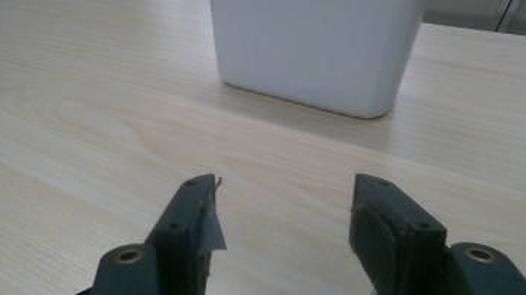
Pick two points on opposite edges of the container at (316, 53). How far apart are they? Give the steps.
Physical size ≈ 14.0 cm
Edges: (217, 59), (407, 59)
Size in pixels = 407 - 217 = 190 px
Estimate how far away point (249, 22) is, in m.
0.223
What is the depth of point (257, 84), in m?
0.255
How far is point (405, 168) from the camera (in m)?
0.192
